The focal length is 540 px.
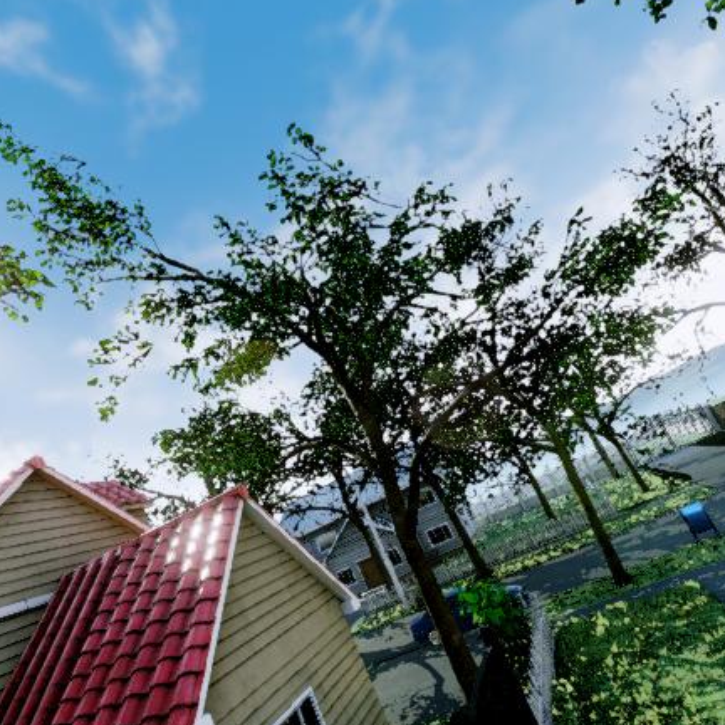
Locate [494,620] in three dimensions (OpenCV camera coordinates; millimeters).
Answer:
(3482, 6917, 14149)

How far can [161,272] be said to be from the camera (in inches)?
432

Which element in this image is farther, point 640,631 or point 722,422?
point 722,422

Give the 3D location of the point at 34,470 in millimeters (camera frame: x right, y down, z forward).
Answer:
(-8125, 2706, 12823)

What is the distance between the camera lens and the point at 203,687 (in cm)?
759

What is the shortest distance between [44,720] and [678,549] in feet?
62.1

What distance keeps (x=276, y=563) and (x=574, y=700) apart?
6.61 meters

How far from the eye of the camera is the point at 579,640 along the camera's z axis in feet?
45.4

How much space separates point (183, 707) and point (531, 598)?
16832mm

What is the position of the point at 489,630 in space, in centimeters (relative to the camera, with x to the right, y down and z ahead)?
(206, 443, 871)

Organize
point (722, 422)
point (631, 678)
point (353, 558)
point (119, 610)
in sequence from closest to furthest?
point (119, 610), point (631, 678), point (353, 558), point (722, 422)

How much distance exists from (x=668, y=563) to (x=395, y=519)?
1097 centimetres

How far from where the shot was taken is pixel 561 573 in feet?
74.1

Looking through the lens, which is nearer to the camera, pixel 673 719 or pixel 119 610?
pixel 673 719

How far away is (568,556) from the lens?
25.2 meters

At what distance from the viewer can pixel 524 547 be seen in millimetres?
31266

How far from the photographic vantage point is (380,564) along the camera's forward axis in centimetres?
3469

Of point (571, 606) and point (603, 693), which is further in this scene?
point (571, 606)

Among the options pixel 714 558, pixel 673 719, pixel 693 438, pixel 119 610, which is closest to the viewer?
pixel 673 719

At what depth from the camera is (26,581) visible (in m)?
11.4

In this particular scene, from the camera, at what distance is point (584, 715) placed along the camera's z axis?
987cm

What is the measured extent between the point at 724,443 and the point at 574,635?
31804mm

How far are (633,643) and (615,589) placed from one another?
4.79 meters
